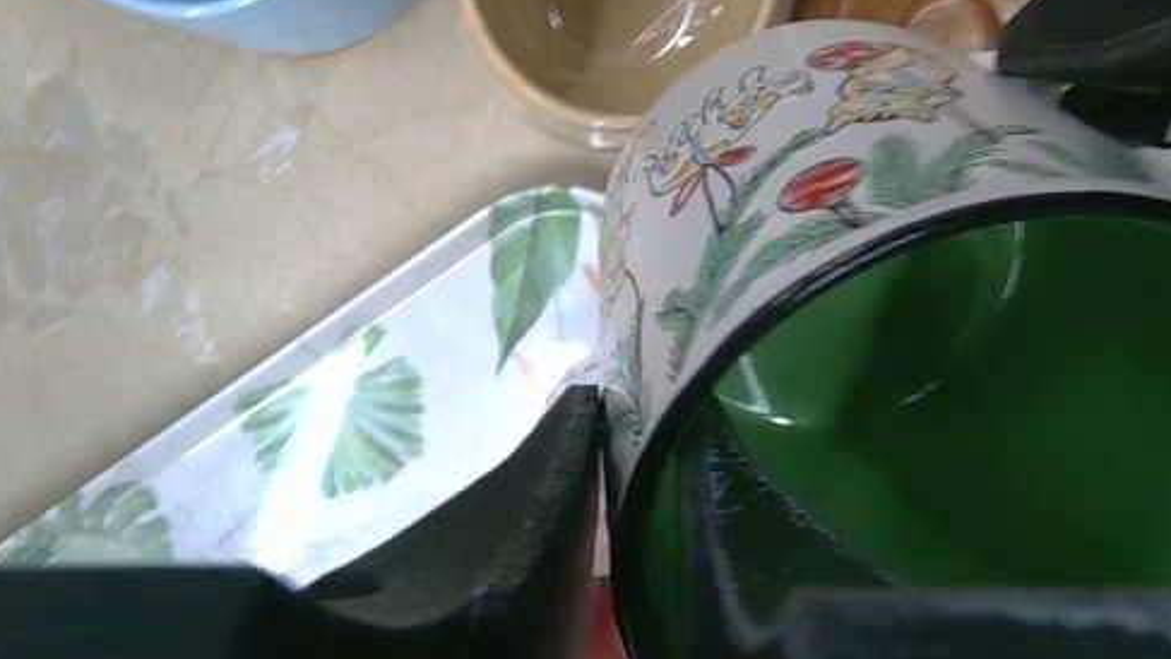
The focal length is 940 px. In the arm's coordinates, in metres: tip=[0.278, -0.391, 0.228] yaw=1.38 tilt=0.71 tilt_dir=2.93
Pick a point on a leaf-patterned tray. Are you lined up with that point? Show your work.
Leaf-patterned tray: pixel (378, 414)
Going straight down, the gripper lands at: (641, 405)
Offset right in the picture ≈ -0.105 m
Offset up in the picture ≈ -0.064 m
Picture right, in the arm's axes = (cos(yaw), sin(yaw)) = (cos(1.38), sin(1.38)) = (0.190, 0.982)
Picture up, in the arm's axes = (-sin(yaw), cos(yaw)) = (-0.982, 0.190)
Move = offset right × picture right + offset up × picture up = -0.105 × (0.190, 0.982) + (-0.064) × (-0.982, 0.190) = (0.043, -0.115) m
New position = tip + move = (0.278, -0.391) + (0.043, -0.115) = (0.321, -0.506) m
Distance to move = √(0.043² + (-0.115)²) = 0.123 m
Lined up (within 0.02 m)? 0.123 ≥ 0.02, so no
